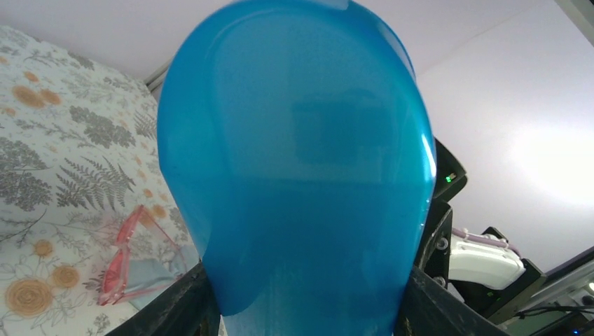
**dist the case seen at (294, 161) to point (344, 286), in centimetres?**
It comes to 3.9 cm.

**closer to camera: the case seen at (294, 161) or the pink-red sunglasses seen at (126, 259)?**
The case is closer to the camera.

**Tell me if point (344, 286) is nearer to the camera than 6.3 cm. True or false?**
False

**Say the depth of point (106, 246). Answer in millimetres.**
About 401 mm.

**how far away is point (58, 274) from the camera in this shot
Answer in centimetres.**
Maybe 32.8 cm.

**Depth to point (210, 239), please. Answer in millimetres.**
Its depth is about 81 mm.

